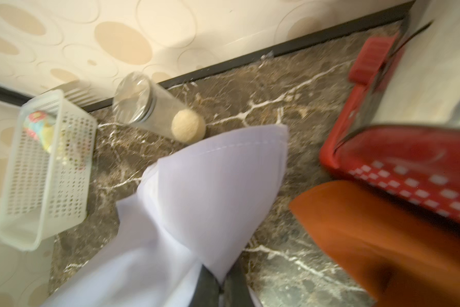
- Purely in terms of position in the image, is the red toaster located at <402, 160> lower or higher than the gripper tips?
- higher
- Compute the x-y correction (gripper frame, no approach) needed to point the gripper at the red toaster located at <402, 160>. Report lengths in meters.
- right: 0.114 m and up: 0.035 m
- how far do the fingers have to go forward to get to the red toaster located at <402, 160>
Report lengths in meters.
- ~0.034 m
